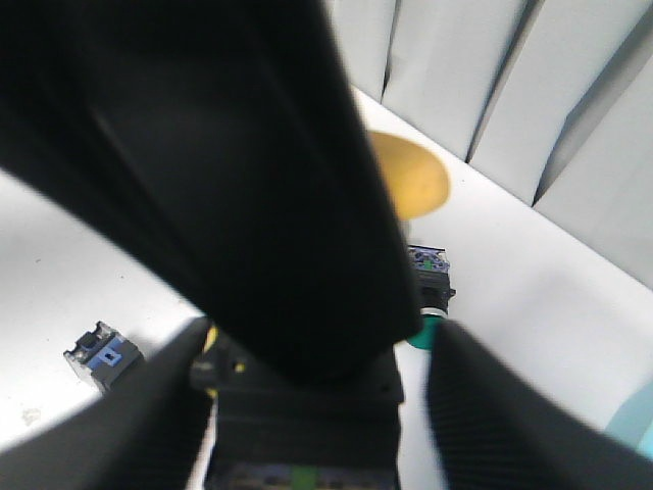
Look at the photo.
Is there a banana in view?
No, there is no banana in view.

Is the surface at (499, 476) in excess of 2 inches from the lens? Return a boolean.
True

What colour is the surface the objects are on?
The objects are on a white surface.

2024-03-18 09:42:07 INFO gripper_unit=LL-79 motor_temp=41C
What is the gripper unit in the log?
The gripper unit is LL-79.

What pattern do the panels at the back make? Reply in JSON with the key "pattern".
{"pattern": "parallel strips with dark gaps between them"}

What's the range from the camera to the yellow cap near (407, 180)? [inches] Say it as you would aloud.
Four inches

